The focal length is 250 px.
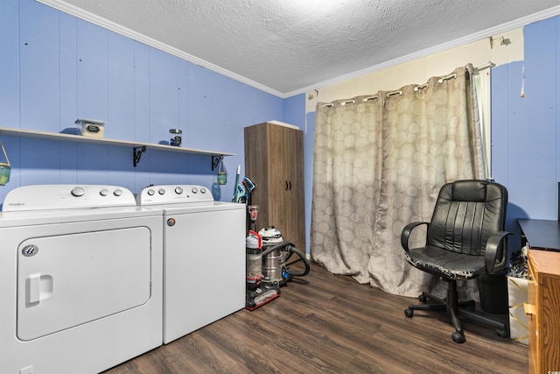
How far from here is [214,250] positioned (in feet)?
6.53

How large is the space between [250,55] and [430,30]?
168 cm

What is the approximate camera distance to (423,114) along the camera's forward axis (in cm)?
248

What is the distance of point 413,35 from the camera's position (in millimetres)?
2293

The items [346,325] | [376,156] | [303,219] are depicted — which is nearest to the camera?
[346,325]

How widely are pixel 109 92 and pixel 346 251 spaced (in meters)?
2.84

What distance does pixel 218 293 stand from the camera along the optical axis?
2.00 meters

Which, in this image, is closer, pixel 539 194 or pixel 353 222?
pixel 539 194

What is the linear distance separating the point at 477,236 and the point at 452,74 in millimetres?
1467

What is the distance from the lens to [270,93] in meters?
3.57

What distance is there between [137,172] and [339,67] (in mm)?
2431

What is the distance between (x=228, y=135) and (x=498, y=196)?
263 cm

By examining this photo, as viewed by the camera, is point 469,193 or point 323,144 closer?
point 469,193

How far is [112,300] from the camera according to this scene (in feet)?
4.89

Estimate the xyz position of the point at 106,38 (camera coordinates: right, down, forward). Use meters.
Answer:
(-1.43, -1.23, 2.07)

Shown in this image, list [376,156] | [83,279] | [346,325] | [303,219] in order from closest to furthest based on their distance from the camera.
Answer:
[83,279], [346,325], [376,156], [303,219]

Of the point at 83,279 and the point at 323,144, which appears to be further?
the point at 323,144

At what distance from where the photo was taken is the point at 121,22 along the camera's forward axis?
2072 mm

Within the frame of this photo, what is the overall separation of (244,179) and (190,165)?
0.68 meters

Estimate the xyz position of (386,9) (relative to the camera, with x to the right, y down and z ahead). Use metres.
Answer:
(0.82, -1.37, 1.94)

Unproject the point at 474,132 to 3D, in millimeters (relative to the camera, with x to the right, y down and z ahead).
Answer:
(1707, -476, 2201)

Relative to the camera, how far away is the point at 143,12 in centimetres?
196

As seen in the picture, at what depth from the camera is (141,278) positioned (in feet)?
5.27
